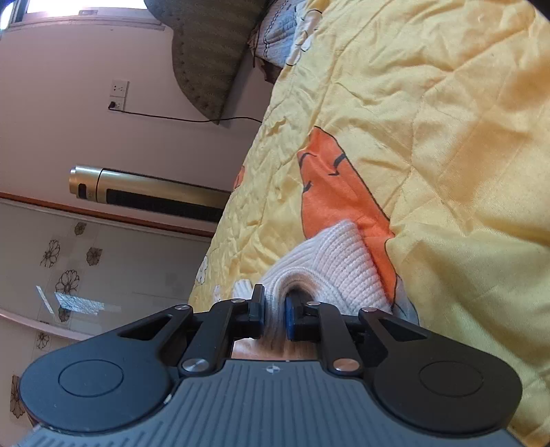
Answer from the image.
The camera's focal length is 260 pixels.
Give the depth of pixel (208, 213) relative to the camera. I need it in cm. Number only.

92.3

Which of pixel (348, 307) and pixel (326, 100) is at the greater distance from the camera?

pixel (326, 100)

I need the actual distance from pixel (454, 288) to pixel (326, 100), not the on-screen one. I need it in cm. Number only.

20.5

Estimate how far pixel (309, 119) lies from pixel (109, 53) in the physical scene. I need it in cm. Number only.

118.5

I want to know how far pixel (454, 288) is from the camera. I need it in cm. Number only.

8.6

